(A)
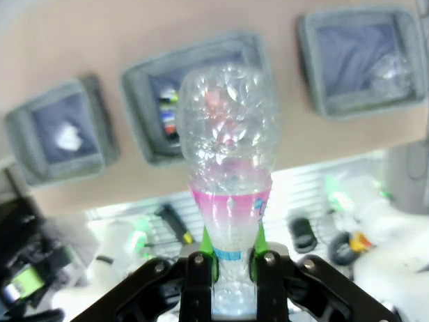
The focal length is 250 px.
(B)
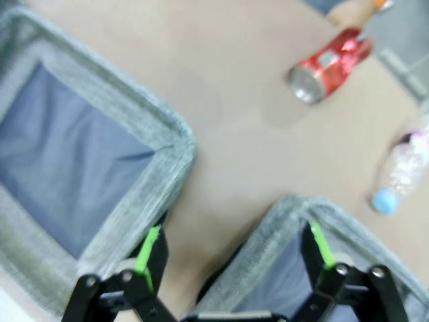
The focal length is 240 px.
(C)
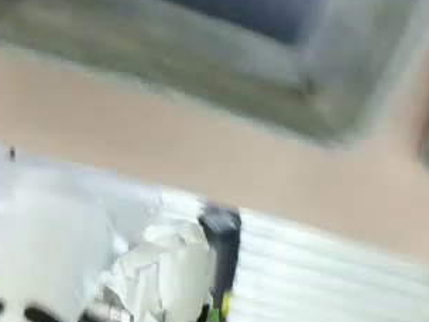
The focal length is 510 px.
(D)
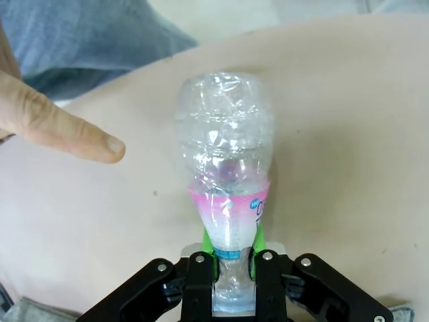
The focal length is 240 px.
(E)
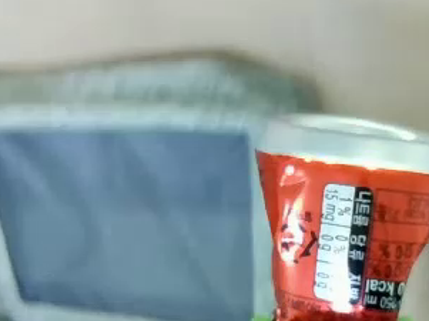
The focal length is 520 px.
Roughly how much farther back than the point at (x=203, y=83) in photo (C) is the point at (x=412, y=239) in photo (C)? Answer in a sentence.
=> The difference in camera distance, the point at (x=412, y=239) in photo (C) minus the point at (x=203, y=83) in photo (C), is 144 millimetres.
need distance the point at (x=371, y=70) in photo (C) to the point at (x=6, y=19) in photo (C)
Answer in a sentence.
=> The point at (x=6, y=19) in photo (C) lies at a distance from the point at (x=371, y=70) in photo (C) of about 234 millimetres.
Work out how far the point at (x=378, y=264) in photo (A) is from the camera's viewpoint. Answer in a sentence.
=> The point at (x=378, y=264) in photo (A) has a depth from the camera of 431 millimetres.
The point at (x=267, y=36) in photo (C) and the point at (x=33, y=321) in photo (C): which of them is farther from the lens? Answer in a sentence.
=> Of the point at (x=267, y=36) in photo (C) and the point at (x=33, y=321) in photo (C), the one sitting further away is the point at (x=33, y=321) in photo (C).
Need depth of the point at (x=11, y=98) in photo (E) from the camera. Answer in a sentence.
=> The point at (x=11, y=98) in photo (E) sits 279 millimetres from the camera.
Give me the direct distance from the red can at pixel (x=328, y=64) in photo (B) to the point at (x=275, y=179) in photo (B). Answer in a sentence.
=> From the red can at pixel (x=328, y=64) in photo (B) to the point at (x=275, y=179) in photo (B) it is 142 millimetres.
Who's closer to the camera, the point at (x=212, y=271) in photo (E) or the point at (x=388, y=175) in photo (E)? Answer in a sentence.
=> Between the point at (x=212, y=271) in photo (E) and the point at (x=388, y=175) in photo (E), the one closer to the camera is the point at (x=388, y=175) in photo (E).
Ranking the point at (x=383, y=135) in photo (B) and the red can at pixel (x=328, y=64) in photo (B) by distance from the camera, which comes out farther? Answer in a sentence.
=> Of the two, the point at (x=383, y=135) in photo (B) and the red can at pixel (x=328, y=64) in photo (B), the farther is the point at (x=383, y=135) in photo (B).
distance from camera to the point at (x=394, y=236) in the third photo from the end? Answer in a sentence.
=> The point at (x=394, y=236) in the third photo from the end appears at a camera distance of 454 millimetres.
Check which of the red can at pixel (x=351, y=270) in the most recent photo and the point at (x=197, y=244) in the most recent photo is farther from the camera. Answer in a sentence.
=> In terms of distance to the camera, between the red can at pixel (x=351, y=270) in the most recent photo and the point at (x=197, y=244) in the most recent photo the larger belongs to the point at (x=197, y=244) in the most recent photo.
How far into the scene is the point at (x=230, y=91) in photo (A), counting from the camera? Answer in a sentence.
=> The scene depth at the point at (x=230, y=91) in photo (A) is 94 millimetres.
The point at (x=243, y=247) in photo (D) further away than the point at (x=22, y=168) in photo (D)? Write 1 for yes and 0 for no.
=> 0
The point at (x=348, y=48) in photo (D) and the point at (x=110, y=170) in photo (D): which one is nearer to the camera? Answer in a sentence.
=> Between the point at (x=348, y=48) in photo (D) and the point at (x=110, y=170) in photo (D), the lens is nearest to the point at (x=348, y=48) in photo (D).
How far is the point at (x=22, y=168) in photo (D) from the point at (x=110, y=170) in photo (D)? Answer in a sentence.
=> The vector from the point at (x=22, y=168) in photo (D) to the point at (x=110, y=170) in photo (D) has a length of 143 millimetres.
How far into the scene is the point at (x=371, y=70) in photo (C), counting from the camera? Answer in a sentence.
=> The camera is separated from the point at (x=371, y=70) in photo (C) by 311 millimetres.
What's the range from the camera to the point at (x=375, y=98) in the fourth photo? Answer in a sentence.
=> The scene depth at the point at (x=375, y=98) in the fourth photo is 132 millimetres.
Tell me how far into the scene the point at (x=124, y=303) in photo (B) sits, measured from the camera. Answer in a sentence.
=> Looking through the camera, the point at (x=124, y=303) in photo (B) is about 86 millimetres away.
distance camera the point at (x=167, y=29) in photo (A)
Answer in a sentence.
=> Seen from the camera, the point at (x=167, y=29) in photo (A) lies at a depth of 491 millimetres.
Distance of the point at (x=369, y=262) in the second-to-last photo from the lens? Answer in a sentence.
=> Looking through the camera, the point at (x=369, y=262) in the second-to-last photo is about 158 millimetres away.
